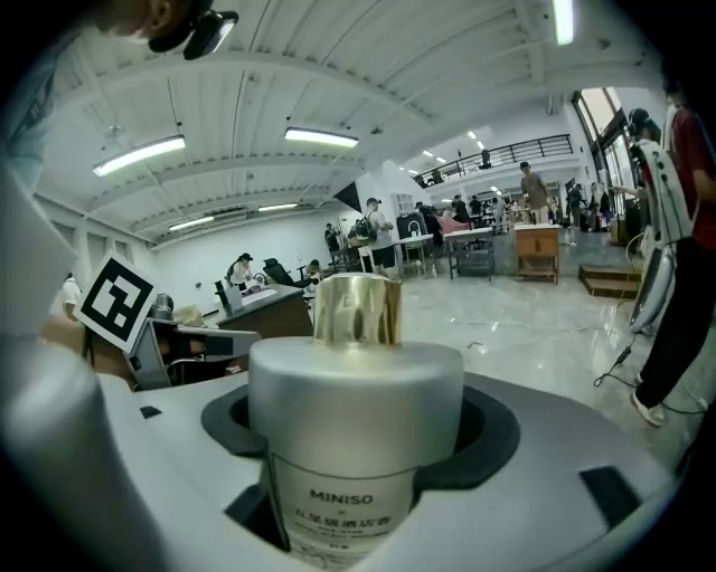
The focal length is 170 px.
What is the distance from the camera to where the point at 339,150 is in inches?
115.18

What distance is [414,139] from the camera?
8.393ft

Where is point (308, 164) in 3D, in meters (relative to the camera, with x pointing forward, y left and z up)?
(2.888, 0.915, 2.361)

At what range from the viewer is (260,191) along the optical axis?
3791mm

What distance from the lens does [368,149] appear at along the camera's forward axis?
10.134ft

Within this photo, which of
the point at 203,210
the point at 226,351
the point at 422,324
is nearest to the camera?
the point at 226,351

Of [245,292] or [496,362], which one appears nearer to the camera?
[496,362]

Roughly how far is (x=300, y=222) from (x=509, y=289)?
581.2 centimetres

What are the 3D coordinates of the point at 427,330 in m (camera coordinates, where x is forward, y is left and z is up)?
(1.511, -0.701, -0.444)

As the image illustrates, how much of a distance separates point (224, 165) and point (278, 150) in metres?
0.960

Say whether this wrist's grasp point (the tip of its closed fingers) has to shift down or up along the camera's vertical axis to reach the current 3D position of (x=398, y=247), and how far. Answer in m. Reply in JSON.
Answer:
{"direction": "up", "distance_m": 0.884}

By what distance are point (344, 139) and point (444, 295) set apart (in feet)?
9.038

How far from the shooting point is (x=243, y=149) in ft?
6.512

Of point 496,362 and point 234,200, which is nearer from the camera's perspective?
point 496,362

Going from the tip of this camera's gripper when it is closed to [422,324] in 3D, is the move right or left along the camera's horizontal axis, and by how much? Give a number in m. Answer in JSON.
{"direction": "right", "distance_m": 0.698}

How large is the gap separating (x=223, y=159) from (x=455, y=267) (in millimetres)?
4403

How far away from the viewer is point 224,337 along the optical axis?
0.533ft

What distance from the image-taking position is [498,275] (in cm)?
230.7

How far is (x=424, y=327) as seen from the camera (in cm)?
156.4

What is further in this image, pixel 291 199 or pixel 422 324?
pixel 291 199

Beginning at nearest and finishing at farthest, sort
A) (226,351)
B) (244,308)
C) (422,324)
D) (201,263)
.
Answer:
1. (226,351)
2. (244,308)
3. (422,324)
4. (201,263)

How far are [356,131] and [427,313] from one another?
3158 millimetres

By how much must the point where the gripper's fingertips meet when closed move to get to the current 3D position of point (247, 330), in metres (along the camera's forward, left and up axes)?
(0.650, 0.530, -0.181)

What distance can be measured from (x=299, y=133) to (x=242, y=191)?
2.644 m

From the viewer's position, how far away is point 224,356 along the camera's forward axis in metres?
0.157

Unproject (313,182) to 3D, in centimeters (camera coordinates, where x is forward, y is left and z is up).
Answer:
(415.2, 110.8, 276.3)

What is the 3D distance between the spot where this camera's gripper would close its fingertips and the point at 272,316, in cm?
84.7
